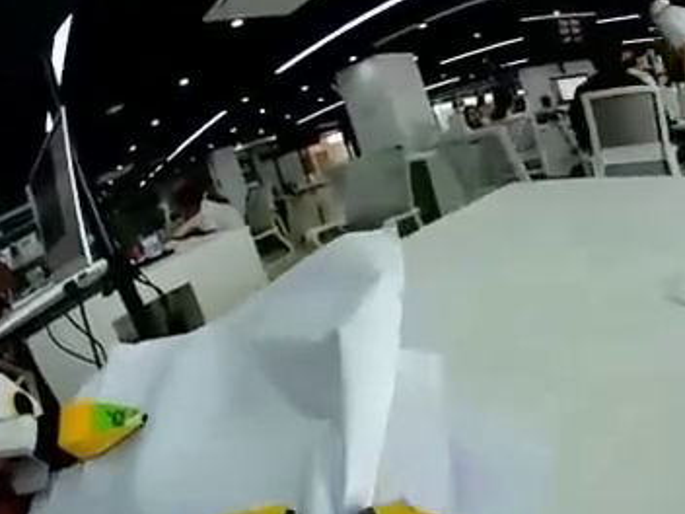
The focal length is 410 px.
If you measured from the camera, would the surface at column 427, row 185 or the white worktop at column 641, row 415 be closer? -> the white worktop at column 641, row 415
From where this photo was taken, how far away is the surface at column 608, row 281? -> 325 millimeters
Say the depth of the surface at column 146, row 322. -> 700 millimeters
